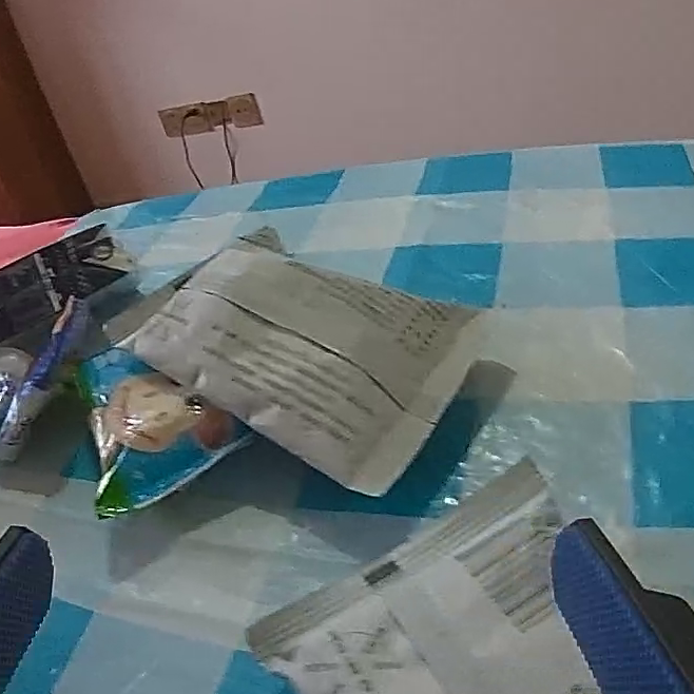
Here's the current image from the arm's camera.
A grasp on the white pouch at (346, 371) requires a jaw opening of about 6.5 cm.
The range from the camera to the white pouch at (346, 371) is 21.3 cm.
